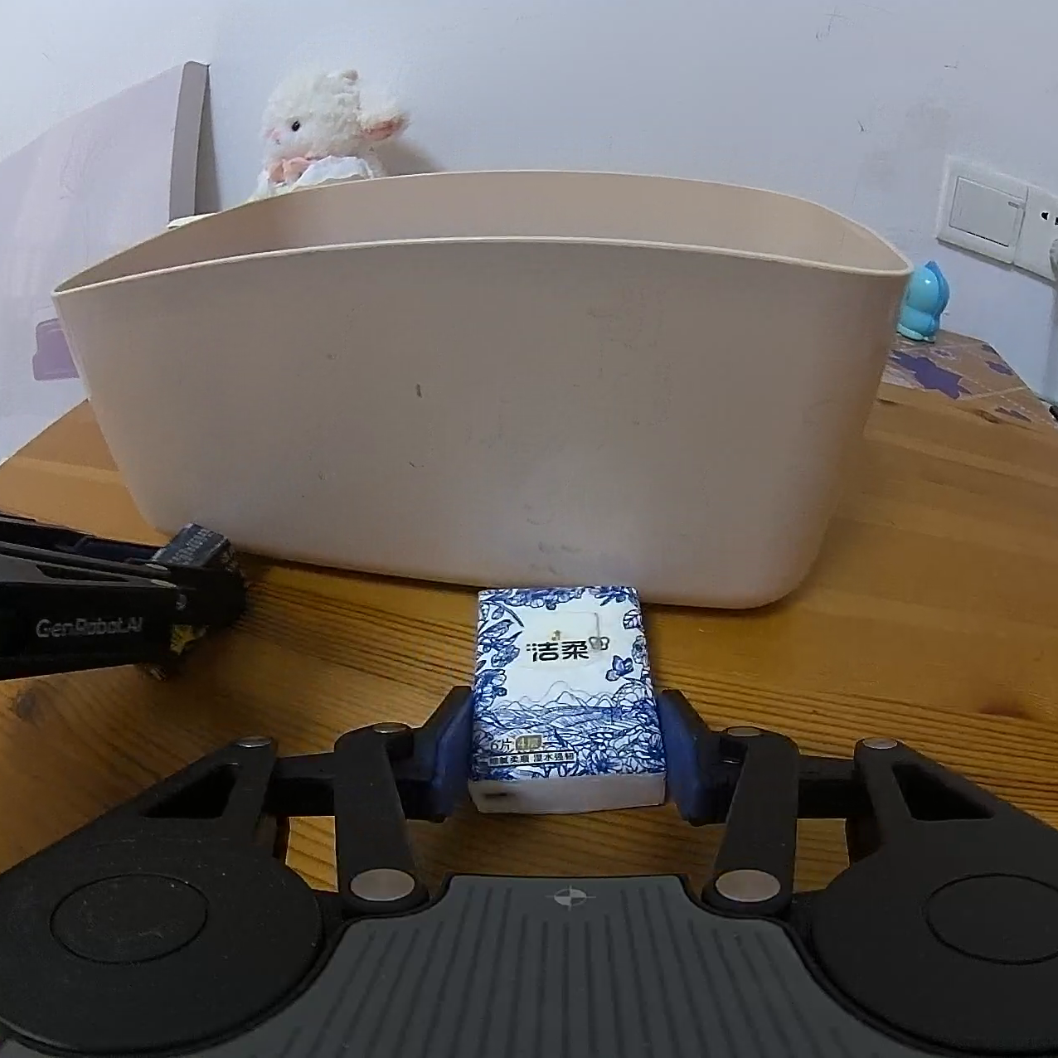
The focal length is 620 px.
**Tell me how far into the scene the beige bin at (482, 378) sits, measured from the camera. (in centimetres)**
The beige bin at (482, 378) sits about 13.9 centimetres away.

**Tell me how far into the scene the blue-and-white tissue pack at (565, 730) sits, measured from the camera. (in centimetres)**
The blue-and-white tissue pack at (565, 730) sits about 13.0 centimetres away.

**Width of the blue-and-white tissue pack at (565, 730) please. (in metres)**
0.041 metres or so.

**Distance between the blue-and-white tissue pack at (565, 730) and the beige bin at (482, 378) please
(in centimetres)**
That's roughly 8.2 centimetres.

